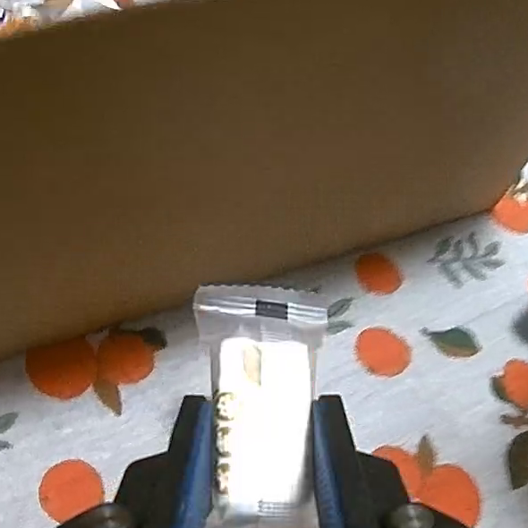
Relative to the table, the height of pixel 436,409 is 0.0 centimetres.
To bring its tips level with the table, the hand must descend 4.3 centimetres.
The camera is 17.0 centimetres above the table.
